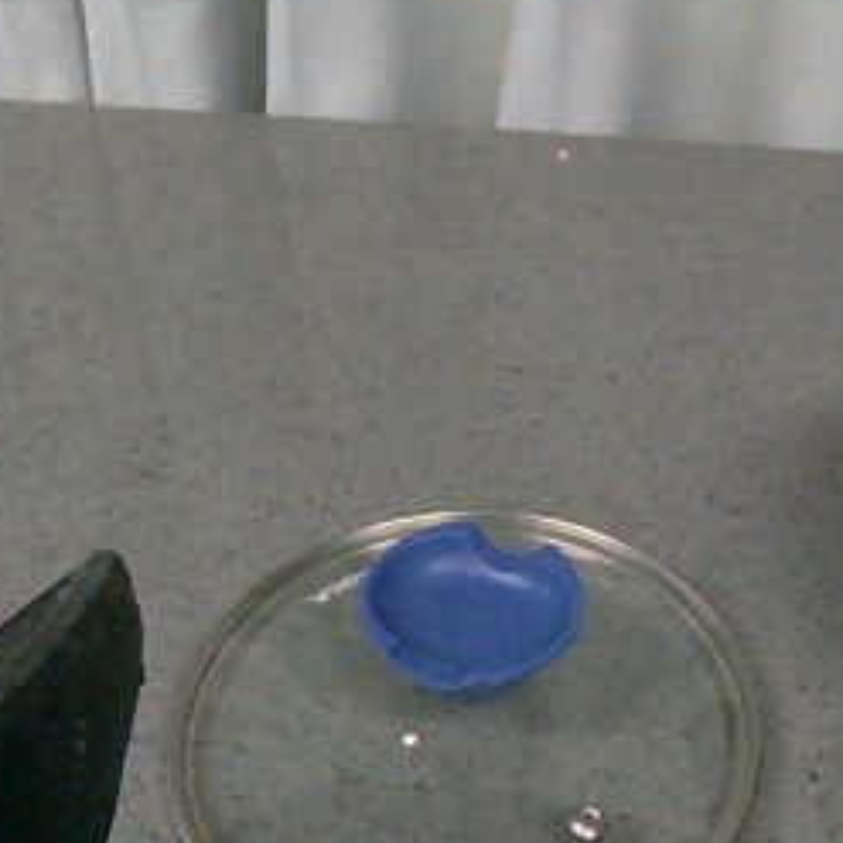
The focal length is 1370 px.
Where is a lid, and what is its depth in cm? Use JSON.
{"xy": [493, 834], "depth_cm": 36.5}
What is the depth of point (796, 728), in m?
0.401
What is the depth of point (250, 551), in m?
0.460
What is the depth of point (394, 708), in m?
0.401
